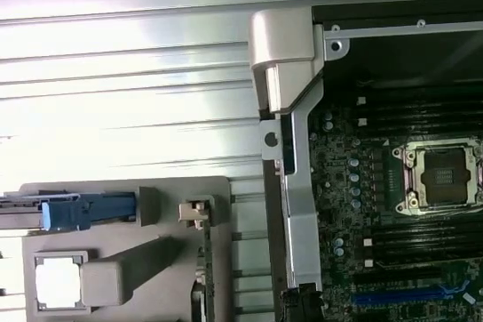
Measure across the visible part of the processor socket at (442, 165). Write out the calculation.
Physical span ≈ 7.3 cm
Edges: (441, 139), (446, 213)
Apparent span = √((446 − 441)² + (213 − 139)²) = 74 px
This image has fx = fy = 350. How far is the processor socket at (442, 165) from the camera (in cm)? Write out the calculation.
Distance from the camera = focal length × physical span ÷ apparent span = 350 × 7.3 ÷ 74 = 34.5 cm
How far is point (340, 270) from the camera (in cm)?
35.0
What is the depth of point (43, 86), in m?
0.362
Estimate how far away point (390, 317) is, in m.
0.353
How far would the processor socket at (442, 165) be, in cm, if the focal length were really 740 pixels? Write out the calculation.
Distance from the camera = focal length × physical span ÷ apparent span = 740 × 7.3 ÷ 74 = 73.0 cm
